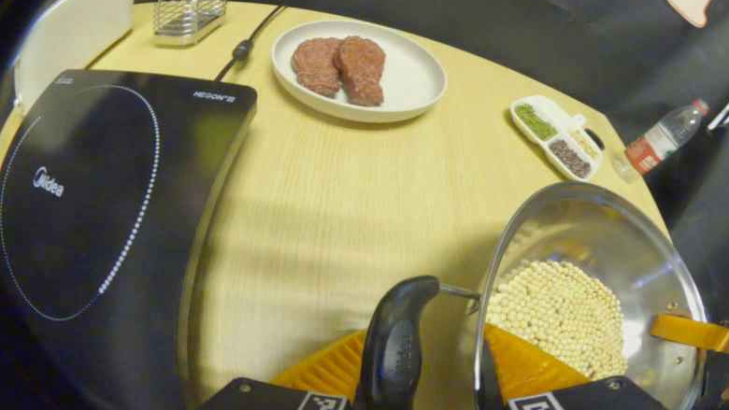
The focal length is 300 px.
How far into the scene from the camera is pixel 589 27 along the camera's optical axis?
37.6 cm

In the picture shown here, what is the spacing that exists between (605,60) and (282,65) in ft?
2.184

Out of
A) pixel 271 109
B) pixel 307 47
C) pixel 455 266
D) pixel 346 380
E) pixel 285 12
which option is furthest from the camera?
pixel 285 12

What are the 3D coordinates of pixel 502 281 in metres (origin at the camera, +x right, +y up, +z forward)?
(0.092, -0.062, 0.184)

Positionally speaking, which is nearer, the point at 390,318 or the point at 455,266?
the point at 390,318

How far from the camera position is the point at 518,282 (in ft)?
0.624

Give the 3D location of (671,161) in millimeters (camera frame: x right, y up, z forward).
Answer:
(657, 97, 383)

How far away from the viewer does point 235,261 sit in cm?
19.3

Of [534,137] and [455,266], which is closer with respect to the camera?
[455,266]

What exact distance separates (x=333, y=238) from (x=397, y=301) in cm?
12.0

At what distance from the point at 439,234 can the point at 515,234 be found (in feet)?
0.291

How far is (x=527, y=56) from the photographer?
478 mm

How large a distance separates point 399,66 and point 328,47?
0.335 feet

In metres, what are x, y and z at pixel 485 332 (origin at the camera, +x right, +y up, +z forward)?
(0.050, -0.066, 0.113)

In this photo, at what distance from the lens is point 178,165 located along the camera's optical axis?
0.164 metres

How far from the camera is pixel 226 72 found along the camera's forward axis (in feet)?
0.861

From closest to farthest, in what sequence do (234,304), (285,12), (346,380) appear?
(346,380), (234,304), (285,12)

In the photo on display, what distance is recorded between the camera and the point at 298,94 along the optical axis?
0.860 feet

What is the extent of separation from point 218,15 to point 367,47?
237 mm

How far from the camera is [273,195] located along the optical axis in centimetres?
22.7

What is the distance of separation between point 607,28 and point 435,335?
712 millimetres

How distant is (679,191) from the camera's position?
0.416 meters

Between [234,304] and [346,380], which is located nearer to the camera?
[346,380]
